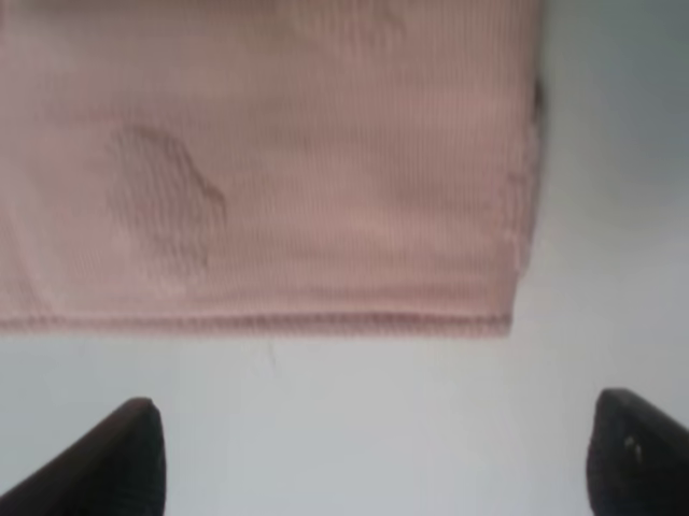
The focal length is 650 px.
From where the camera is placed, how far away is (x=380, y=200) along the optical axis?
14.3cm

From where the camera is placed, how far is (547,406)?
0.16 metres

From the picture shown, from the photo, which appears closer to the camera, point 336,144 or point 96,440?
point 96,440

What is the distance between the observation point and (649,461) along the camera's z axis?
0.294 feet

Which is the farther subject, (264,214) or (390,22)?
(264,214)

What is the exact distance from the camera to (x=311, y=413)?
0.17 m

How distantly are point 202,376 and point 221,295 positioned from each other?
0.03m

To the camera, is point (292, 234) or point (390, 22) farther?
point (292, 234)

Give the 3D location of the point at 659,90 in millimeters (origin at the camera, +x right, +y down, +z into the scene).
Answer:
(61, -32, 128)

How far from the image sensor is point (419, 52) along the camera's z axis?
12.9cm

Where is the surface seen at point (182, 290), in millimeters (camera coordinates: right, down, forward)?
(-39, 9, 159)

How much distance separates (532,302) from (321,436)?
6.6cm

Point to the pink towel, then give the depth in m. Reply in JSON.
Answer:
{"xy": [269, 162], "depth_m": 0.142}

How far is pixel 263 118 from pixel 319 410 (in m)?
0.08

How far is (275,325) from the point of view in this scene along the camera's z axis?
16.1 centimetres

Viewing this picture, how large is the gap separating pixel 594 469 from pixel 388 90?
3.11 inches

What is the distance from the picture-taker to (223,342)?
0.17 m

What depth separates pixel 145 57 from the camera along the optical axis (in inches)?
5.29
